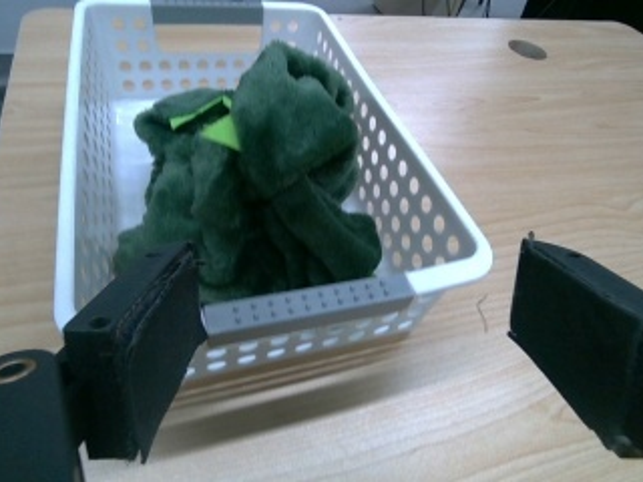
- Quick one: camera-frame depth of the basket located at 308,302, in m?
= 0.160
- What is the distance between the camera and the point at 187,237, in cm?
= 19.5
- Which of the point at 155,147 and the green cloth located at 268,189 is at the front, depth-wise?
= green cloth located at 268,189
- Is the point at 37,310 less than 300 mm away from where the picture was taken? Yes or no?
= Yes
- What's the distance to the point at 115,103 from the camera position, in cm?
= 32.8
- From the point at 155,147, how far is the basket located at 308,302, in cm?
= 13.8
